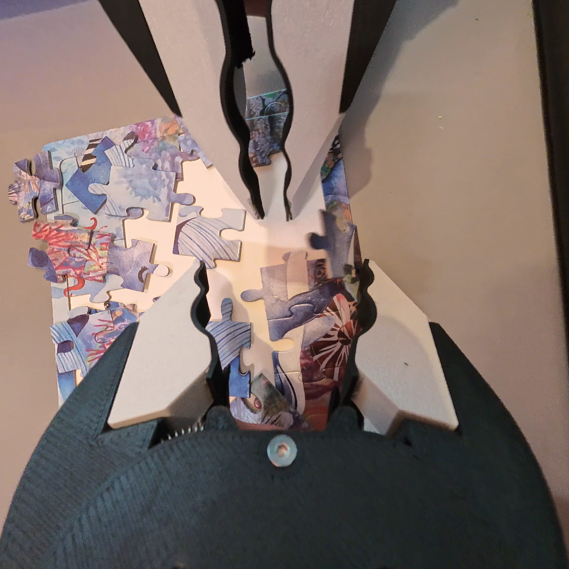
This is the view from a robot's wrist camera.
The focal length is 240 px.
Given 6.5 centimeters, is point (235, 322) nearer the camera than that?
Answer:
no
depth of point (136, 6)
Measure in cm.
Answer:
roughly 7.5 centimeters
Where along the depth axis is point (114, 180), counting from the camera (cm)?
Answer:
roughly 17.0 centimeters
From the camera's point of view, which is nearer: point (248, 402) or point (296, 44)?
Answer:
point (296, 44)
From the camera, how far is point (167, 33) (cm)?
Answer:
roughly 7.9 centimeters
